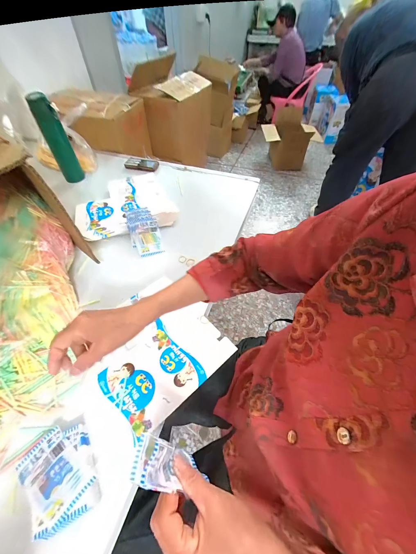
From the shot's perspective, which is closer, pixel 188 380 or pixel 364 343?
pixel 364 343

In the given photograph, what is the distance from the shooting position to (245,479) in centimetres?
39.3

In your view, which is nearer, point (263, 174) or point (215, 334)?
point (215, 334)

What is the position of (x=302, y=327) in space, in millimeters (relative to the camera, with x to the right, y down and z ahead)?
(115, 61, 276)

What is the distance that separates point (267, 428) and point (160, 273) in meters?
0.379

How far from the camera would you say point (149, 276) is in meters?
0.542

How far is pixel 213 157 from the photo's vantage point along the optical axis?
2537mm

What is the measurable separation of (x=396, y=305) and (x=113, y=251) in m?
0.572

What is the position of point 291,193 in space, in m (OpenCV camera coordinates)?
(0.763, -0.767, 2.094)

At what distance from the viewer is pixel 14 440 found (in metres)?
0.358

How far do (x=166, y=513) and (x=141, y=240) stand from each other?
0.518 metres

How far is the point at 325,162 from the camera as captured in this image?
236.2 centimetres

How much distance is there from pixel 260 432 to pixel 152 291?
339mm

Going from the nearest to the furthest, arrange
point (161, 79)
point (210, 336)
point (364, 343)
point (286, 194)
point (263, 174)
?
point (364, 343) → point (210, 336) → point (161, 79) → point (286, 194) → point (263, 174)

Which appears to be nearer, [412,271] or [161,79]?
[412,271]

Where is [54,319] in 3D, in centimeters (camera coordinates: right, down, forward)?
(-31.3, 8.6, 46.7)

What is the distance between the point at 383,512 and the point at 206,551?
153 millimetres

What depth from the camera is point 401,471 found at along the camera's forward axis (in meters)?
0.175

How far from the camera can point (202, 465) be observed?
50.9cm

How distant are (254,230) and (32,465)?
1617mm

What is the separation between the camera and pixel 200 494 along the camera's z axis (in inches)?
9.19

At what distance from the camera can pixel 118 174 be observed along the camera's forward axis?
856 millimetres

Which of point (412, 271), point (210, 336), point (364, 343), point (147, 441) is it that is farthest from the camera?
point (210, 336)
